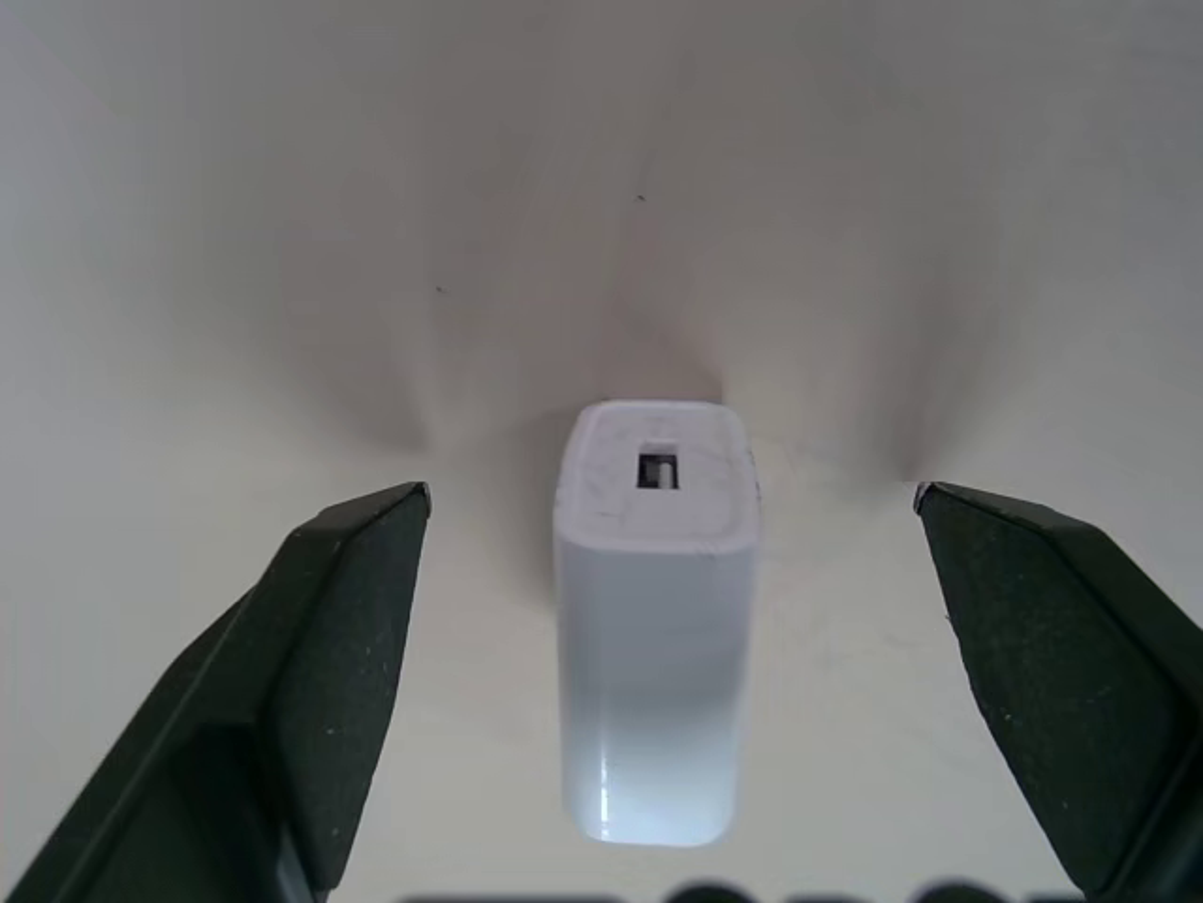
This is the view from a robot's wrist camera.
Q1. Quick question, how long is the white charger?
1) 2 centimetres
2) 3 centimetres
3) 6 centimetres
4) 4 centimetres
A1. 3) 6 centimetres

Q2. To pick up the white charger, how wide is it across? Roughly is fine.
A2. 2 centimetres

